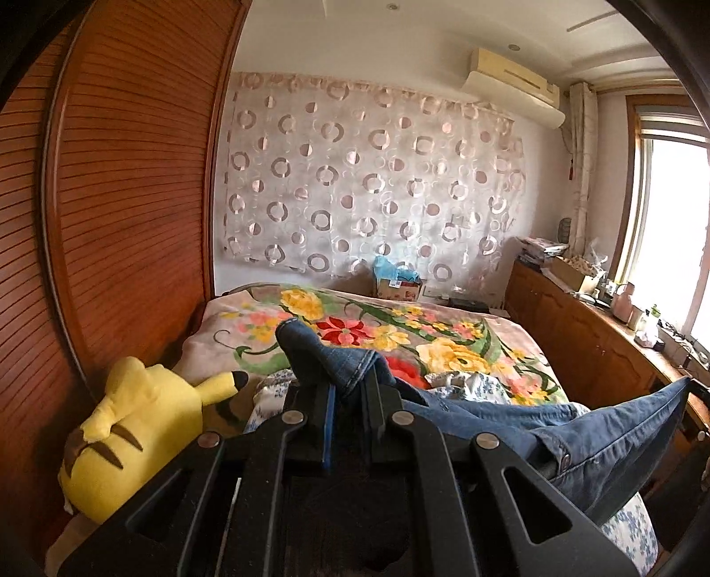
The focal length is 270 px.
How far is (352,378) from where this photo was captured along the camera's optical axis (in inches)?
3.95

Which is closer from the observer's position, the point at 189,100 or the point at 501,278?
the point at 189,100

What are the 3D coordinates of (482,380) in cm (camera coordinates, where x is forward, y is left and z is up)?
(72.9, -40.2, -24.9)

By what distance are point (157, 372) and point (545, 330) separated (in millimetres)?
2016

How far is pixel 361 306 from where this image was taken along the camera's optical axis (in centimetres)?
121.5

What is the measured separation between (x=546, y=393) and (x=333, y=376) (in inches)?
42.55

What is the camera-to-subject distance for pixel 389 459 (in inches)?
2.56

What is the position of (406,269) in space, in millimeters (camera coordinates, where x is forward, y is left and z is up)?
(1951, -414, 203)

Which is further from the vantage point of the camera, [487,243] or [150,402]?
[487,243]

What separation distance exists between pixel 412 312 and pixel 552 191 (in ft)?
5.702

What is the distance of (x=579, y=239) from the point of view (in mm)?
1449

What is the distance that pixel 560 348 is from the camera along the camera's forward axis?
1.323 meters

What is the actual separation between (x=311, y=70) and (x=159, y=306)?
177.8 centimetres

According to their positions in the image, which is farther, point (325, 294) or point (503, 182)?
point (503, 182)

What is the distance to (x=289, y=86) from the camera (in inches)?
56.62

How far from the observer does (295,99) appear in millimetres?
1484

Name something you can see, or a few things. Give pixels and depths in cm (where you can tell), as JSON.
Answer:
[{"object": "bed", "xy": [444, 329], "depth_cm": 117.5}, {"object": "pants", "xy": [613, 440]}, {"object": "yellow plush toy", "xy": [133, 426], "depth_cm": 30.1}, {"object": "wardrobe", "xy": [124, 200], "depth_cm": 45.7}]

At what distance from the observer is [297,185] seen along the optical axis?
5.685ft
